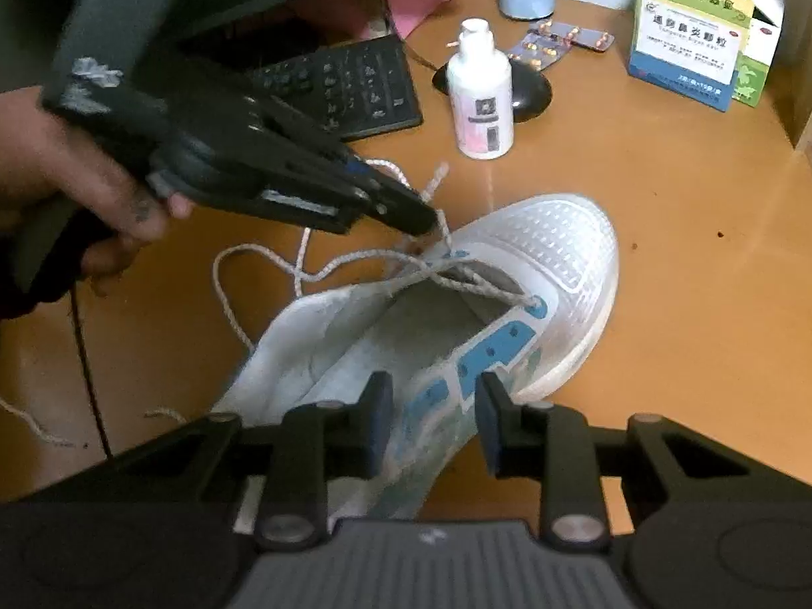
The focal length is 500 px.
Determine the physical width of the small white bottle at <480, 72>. 4.5 cm
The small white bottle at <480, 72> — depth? 32.0 cm
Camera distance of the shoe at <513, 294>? 23.4 cm
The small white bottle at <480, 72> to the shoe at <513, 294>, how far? 16.9 cm
